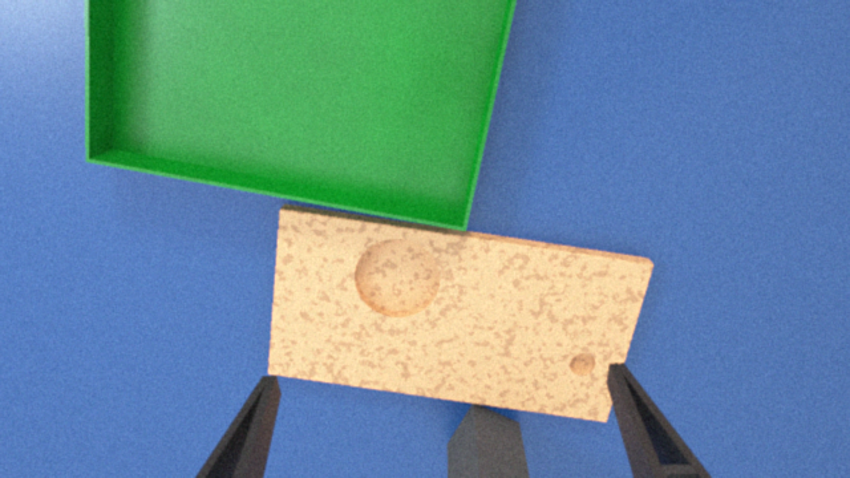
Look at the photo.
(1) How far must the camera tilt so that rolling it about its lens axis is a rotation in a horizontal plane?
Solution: 20 deg
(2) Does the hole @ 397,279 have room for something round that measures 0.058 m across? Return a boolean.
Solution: false
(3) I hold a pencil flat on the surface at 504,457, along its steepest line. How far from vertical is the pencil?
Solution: 0 deg
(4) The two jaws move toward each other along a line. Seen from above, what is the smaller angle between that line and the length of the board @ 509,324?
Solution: 11 deg
